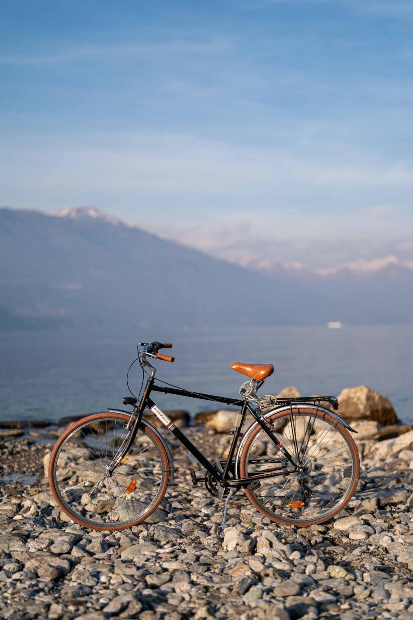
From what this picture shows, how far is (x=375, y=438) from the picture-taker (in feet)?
45.8

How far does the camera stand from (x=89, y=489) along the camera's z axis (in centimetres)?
695

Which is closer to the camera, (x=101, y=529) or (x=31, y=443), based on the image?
(x=101, y=529)

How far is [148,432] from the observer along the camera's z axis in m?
5.73

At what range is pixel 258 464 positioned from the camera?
19.3 ft

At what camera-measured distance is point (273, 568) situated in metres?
4.53

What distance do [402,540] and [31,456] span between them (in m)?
9.08

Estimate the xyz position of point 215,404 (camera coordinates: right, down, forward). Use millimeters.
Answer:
(410, 4173, 26312)

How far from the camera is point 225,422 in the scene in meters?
18.5

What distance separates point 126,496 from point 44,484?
2.58 m

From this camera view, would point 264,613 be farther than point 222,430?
No

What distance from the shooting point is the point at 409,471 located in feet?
26.8

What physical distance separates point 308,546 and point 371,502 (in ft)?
5.44

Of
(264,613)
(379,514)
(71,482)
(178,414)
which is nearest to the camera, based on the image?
(264,613)

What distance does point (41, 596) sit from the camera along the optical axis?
4.16 metres

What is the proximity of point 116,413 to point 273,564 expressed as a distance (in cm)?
196

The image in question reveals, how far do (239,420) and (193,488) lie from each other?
8.42 ft

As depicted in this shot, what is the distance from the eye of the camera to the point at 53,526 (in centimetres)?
579

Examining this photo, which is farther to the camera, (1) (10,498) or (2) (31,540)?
(1) (10,498)

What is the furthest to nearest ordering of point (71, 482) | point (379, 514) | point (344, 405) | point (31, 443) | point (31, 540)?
point (344, 405) → point (31, 443) → point (71, 482) → point (379, 514) → point (31, 540)

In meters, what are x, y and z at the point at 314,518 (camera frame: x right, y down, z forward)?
(1.06, 2.04, 5.84)

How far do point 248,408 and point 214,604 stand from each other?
2088 mm

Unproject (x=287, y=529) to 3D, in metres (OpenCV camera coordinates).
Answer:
(0.76, 2.08, 5.64)
